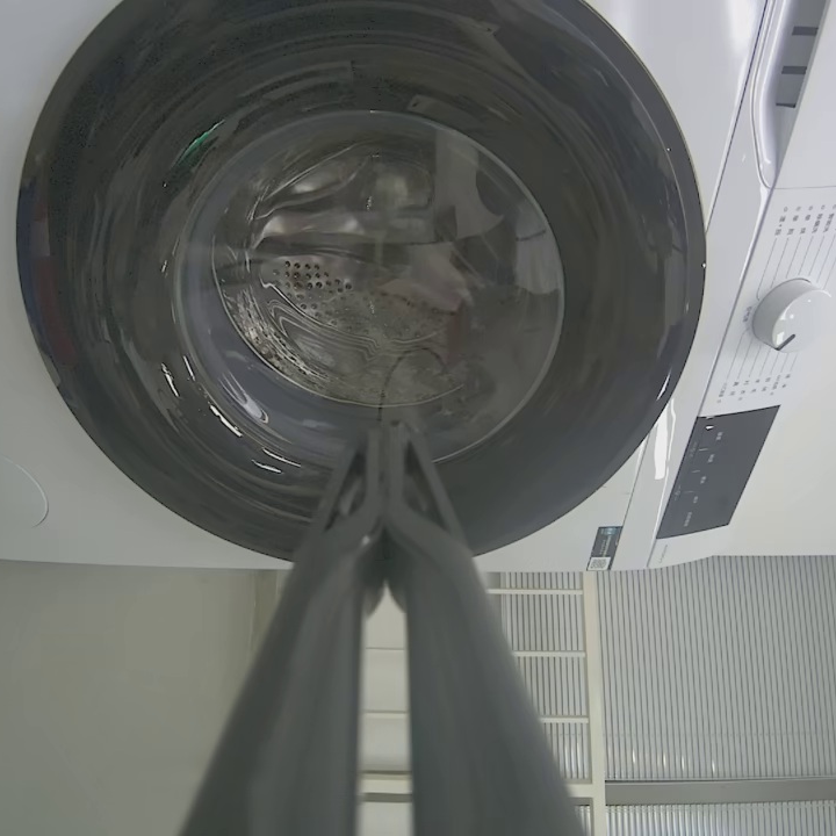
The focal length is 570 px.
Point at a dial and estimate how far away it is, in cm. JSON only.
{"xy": [791, 311], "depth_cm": 43.9}
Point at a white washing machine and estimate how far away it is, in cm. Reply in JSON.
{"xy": [259, 222], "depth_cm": 45.9}
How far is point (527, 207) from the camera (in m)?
0.420
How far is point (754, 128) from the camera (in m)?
0.371
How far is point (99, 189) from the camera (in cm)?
37.4
